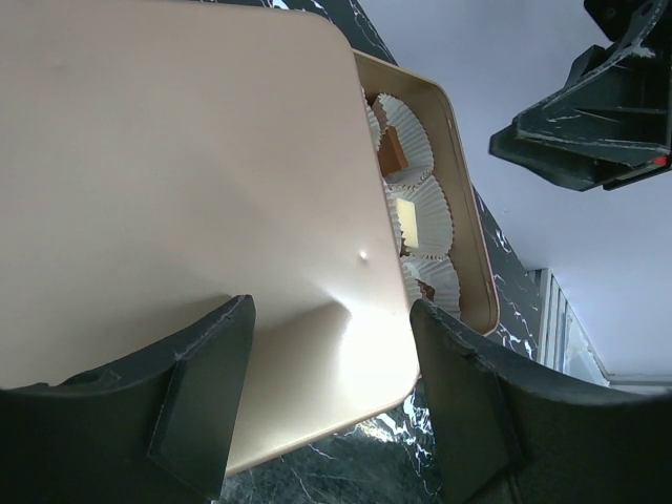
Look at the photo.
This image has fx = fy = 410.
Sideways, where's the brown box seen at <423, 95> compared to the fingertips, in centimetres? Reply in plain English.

Just about 6.4 centimeters to the right.

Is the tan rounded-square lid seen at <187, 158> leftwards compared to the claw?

yes

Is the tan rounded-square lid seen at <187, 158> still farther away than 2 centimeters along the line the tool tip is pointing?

yes

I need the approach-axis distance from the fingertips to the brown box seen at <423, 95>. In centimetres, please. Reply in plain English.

Approx. 20.5 centimeters.

